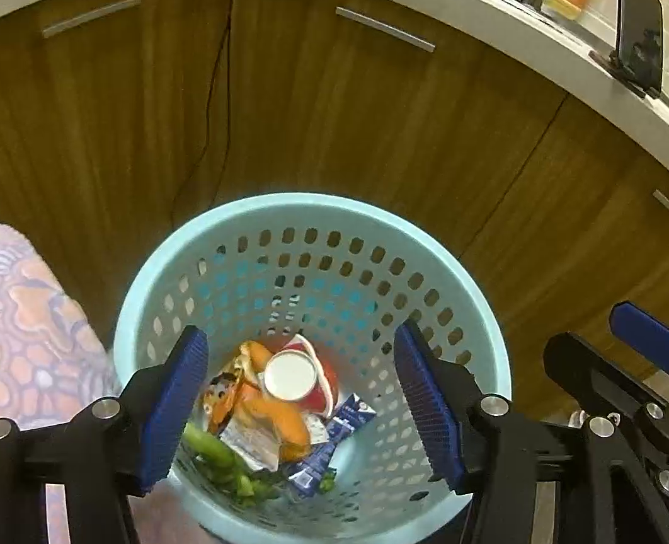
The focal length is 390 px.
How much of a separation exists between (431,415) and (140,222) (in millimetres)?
694

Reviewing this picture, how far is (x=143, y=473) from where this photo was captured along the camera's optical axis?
0.203 feet

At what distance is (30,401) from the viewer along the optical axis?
13.0cm

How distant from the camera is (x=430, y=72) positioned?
44.9 cm

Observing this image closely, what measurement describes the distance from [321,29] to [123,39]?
276 millimetres

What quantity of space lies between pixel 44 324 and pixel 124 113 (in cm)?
43.4

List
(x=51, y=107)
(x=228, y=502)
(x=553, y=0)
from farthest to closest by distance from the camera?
1. (x=553, y=0)
2. (x=51, y=107)
3. (x=228, y=502)

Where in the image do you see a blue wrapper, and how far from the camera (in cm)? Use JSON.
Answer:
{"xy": [334, 440], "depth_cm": 37.2}

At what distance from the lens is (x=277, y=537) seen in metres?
0.165

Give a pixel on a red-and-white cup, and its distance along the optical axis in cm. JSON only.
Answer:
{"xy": [296, 375], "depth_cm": 34.9}

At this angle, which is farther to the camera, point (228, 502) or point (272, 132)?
point (272, 132)

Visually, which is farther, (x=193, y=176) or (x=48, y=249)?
(x=193, y=176)

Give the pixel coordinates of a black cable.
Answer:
(227, 70)

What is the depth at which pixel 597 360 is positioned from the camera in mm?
103

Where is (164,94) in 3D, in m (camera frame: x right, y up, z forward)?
(-0.263, 0.275, 0.517)

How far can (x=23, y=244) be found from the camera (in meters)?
0.189

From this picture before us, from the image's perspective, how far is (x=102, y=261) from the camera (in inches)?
23.85

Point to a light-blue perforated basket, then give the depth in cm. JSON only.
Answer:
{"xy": [459, 283], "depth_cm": 30.3}

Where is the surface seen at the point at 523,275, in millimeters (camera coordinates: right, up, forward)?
(316, -12, 596)

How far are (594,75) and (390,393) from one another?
430 millimetres

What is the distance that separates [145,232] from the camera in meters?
0.686
